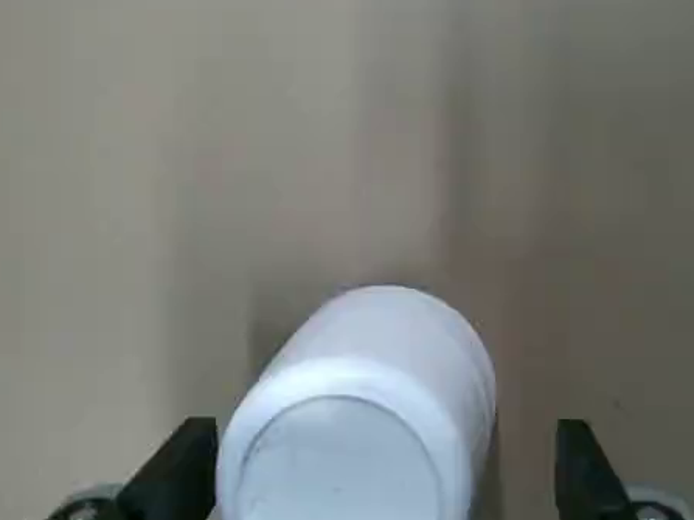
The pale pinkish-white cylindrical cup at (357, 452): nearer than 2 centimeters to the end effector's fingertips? No
